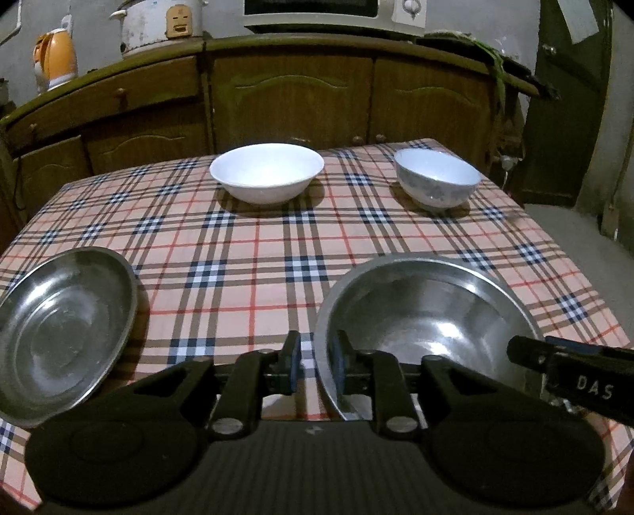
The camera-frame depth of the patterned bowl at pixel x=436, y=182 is 0.33 m.
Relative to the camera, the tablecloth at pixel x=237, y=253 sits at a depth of 0.31 m.
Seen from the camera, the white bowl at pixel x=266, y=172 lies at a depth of 0.41 m.
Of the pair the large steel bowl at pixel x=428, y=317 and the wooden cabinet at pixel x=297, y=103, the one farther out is the wooden cabinet.
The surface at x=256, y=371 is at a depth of 0.09 m.
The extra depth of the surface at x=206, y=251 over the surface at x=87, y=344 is 0.10 m.
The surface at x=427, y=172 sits 0.42 m from the camera.
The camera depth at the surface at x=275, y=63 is 0.54 m.
